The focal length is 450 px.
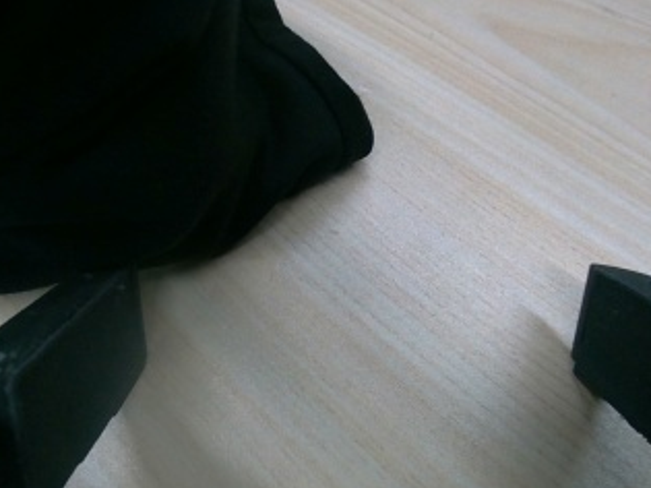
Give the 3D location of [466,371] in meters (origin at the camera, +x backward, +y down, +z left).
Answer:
(-0.098, 0.028, -0.030)

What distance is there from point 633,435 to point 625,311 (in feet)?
0.122

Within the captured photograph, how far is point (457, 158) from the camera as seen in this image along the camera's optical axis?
0.408 ft

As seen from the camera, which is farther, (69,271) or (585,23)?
(585,23)

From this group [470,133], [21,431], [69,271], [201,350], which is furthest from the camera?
[470,133]

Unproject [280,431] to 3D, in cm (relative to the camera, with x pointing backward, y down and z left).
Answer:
(-9.1, 3.8, 0.9)

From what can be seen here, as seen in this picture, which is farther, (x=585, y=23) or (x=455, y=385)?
(x=585, y=23)

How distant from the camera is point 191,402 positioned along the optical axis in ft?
0.307

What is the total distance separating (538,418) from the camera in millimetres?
94

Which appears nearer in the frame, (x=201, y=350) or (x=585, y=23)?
(x=201, y=350)

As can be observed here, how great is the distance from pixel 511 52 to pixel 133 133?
12.6 cm

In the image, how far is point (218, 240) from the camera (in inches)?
4.10

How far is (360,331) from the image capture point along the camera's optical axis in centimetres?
10.1

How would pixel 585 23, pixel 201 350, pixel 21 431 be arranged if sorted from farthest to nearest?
pixel 585 23 > pixel 201 350 > pixel 21 431

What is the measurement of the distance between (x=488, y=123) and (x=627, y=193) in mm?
41

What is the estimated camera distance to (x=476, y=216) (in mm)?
116

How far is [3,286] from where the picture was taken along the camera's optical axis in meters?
0.090

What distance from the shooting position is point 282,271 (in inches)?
4.24

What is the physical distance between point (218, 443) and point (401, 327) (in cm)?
4.6

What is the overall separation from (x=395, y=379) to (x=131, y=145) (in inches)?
2.73

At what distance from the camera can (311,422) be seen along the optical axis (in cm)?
9.2

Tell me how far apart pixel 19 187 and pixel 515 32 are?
0.491ft

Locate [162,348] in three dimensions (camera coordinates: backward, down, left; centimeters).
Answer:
(-9.9, 2.3, 3.6)
